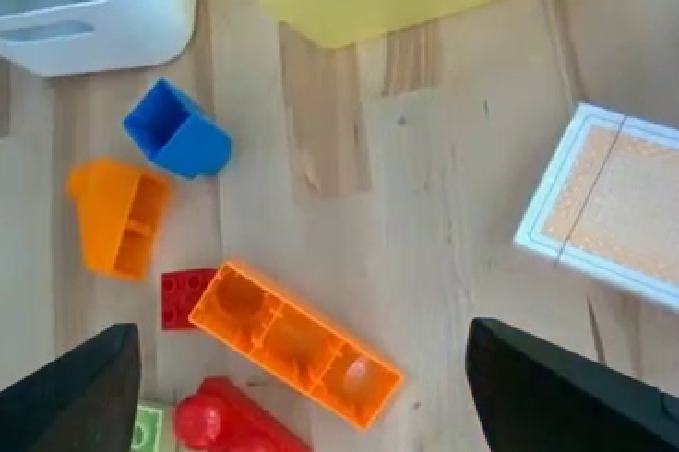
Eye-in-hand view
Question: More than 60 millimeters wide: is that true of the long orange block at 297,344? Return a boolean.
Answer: false

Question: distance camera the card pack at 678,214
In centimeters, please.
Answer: 23.1 centimeters

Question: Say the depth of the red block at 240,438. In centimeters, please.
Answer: 28.0 centimeters

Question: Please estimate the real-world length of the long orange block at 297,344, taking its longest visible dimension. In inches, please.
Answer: 3.8 inches

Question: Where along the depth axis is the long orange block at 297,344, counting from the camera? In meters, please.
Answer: 0.276 meters

